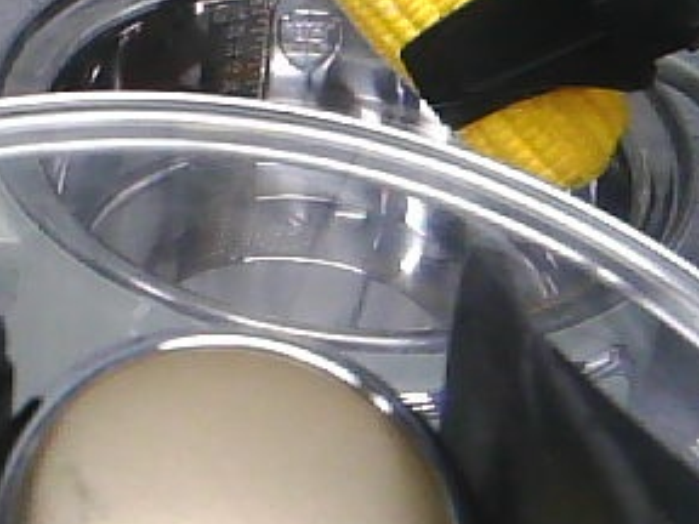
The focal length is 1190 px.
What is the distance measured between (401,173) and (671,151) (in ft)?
0.69

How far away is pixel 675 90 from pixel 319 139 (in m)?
0.28

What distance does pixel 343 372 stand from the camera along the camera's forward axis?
107 mm

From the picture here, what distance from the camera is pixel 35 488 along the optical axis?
0.10 metres

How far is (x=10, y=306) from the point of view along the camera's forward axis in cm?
30.3

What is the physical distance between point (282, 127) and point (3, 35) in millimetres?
481

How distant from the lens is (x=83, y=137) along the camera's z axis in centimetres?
21.7

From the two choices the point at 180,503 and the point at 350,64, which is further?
the point at 350,64

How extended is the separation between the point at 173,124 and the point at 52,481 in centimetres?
13.1

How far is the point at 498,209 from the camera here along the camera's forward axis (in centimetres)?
20.7

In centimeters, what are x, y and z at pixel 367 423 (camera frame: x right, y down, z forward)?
(0.1, 1.4, 10.4)

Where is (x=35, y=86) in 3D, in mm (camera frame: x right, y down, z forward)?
(-107, -60, 397)

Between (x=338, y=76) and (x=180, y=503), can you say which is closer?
(x=180, y=503)

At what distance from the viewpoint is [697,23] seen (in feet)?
1.04

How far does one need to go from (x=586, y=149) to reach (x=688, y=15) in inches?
2.84

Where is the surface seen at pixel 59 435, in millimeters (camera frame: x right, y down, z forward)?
(-24, 14, 100)

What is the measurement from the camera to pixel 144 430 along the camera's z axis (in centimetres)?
10.1

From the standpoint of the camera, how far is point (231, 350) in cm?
10.8

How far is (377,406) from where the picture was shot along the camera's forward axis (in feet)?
0.35

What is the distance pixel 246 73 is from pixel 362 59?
50 mm
